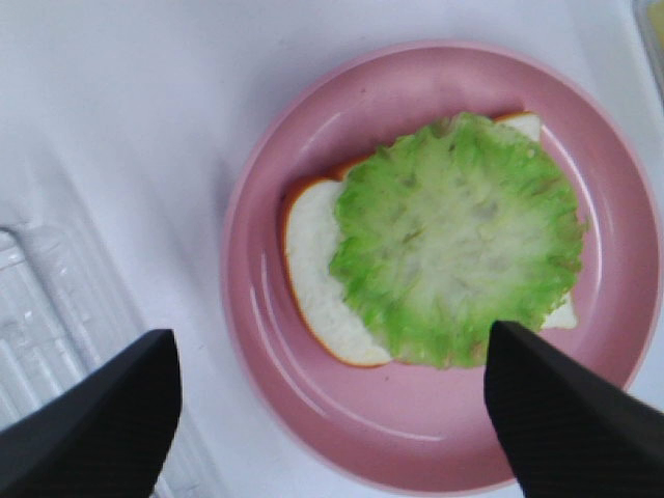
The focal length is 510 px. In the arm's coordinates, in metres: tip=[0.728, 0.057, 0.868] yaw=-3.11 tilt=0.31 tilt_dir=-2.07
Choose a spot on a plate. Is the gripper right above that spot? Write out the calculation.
Plate: at (399, 425)
Going straight down, the gripper lands at: (285, 273)
Gap right in the picture ≈ 0.060 m
Gap up in the picture ≈ -0.082 m
Picture right, in the arm's axes = (cos(yaw), sin(yaw)) = (cos(-3.11), sin(-3.11)) = (-1.000, -0.032)
Picture up, in the arm's axes = (-sin(yaw), cos(yaw)) = (0.032, -1.000)
Move = gap right × picture right + gap up × picture up = 0.060 × (-1.000, -0.032) + (-0.082) × (0.032, -1.000) = (-0.063, 0.080) m
Target = tip + move = (0.728, 0.057) + (-0.063, 0.080) = (0.665, 0.137) m
Distance to move = √((-0.063)² + 0.080²) = 0.102 m
Lined up (within 0.02 m)? 0.102 ≥ 0.02, so no
